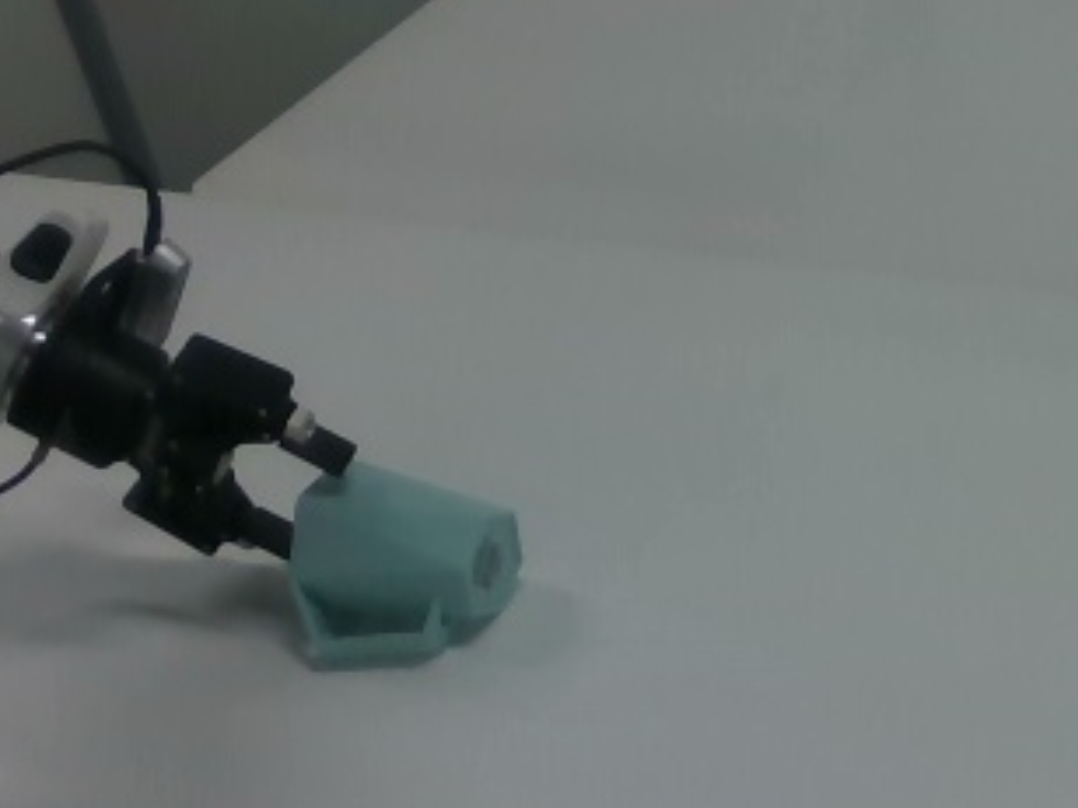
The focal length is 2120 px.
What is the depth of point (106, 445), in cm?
114.5
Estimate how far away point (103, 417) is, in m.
1.14
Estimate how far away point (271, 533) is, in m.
1.22
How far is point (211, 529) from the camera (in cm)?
121.1
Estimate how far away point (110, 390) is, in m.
1.14
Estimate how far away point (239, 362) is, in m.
1.14
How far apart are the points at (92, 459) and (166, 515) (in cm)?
7.3
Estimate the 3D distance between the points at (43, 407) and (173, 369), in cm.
7.7
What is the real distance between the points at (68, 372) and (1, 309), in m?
0.05
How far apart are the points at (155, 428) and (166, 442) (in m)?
0.01
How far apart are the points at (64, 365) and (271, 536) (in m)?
0.15
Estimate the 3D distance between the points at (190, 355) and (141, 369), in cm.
3.8
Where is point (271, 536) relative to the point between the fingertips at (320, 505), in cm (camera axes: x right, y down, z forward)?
-3.4, 1.9, 2.5
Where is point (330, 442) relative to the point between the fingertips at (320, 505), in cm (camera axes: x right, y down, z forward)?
1.5, -3.6, -4.0
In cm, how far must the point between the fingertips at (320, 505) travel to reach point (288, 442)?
5.7
